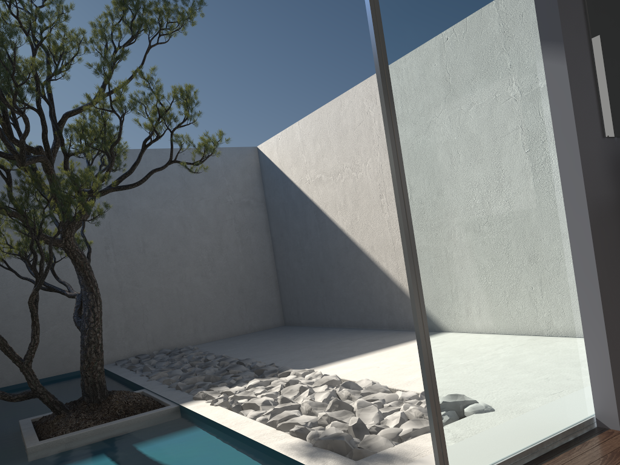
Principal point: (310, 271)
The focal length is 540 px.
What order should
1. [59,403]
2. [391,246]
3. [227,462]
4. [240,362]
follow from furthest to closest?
[391,246] → [240,362] → [59,403] → [227,462]

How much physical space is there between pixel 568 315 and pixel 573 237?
0.33 meters

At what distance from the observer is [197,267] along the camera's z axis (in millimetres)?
7525

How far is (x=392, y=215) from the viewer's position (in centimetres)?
575

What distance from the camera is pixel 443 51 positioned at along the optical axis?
198cm

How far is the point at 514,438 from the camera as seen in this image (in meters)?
2.04

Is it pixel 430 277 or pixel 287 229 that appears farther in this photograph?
pixel 287 229

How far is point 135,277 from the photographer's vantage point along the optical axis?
23.2 ft

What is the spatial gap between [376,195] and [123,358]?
3856 mm

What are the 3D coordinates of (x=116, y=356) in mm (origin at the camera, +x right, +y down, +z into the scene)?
(-2490, 1101, 6892)

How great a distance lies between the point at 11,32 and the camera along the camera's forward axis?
2.64m

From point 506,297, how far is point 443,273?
0.34 meters

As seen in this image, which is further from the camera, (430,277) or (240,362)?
(240,362)

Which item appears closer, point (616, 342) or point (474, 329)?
point (474, 329)

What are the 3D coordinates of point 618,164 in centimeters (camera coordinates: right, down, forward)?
(134, -46, 232)

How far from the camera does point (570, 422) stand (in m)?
2.22

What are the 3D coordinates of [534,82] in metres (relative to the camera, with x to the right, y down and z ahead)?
(0.94, -0.79, 2.25)

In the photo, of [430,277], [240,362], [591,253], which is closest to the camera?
[430,277]

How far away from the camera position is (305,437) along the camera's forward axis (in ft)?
9.05

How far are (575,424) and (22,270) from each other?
244 inches

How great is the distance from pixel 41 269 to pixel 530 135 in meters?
3.05

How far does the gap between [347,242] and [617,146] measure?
426 cm

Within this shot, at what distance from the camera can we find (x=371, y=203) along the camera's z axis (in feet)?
19.7
